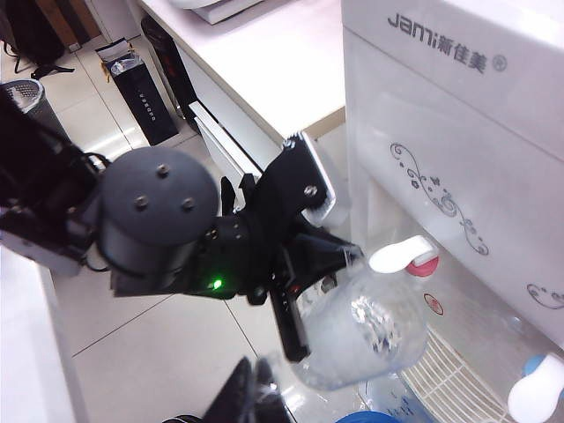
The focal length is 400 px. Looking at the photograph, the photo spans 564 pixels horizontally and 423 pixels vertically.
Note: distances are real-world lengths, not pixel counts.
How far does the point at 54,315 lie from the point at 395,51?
331mm

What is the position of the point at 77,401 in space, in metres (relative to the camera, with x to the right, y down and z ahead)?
(-0.155, 0.142, 0.298)

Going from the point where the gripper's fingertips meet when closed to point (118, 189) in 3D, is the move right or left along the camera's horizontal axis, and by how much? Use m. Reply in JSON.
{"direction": "left", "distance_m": 0.080}

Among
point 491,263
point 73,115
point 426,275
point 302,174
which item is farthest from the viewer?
point 73,115

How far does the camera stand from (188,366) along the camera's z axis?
1.072 m

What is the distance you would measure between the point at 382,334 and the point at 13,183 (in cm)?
24.5

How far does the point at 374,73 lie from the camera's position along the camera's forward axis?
0.235 m

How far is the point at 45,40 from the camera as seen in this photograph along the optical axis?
2.177 meters

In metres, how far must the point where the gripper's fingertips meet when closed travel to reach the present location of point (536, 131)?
0.144

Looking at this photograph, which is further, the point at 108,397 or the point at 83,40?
the point at 83,40

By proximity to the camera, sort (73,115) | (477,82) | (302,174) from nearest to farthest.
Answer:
1. (477,82)
2. (302,174)
3. (73,115)

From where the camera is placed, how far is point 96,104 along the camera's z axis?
190.3 cm

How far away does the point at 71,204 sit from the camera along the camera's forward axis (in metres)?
0.235

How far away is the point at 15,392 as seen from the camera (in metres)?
0.298

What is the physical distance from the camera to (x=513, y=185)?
185mm

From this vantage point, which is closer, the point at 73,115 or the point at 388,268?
the point at 388,268

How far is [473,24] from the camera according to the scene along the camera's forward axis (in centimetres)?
16.1

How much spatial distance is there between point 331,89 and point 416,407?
364mm

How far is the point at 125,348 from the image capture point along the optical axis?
3.710 ft

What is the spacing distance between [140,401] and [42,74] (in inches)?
75.02

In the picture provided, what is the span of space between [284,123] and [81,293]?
1100 mm

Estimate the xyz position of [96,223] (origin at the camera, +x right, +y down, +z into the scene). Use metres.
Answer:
(-0.103, 0.007, 0.218)

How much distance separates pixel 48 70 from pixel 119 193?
2420 millimetres

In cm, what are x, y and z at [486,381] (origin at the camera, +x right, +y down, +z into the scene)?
(20.0, 17.2, 40.5)

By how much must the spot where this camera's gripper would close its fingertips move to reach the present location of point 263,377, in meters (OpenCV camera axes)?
(0.004, -0.001, -0.008)

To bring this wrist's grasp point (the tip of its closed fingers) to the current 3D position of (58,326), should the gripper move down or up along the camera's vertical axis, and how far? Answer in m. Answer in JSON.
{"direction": "down", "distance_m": 0.059}

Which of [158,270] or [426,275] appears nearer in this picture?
[158,270]
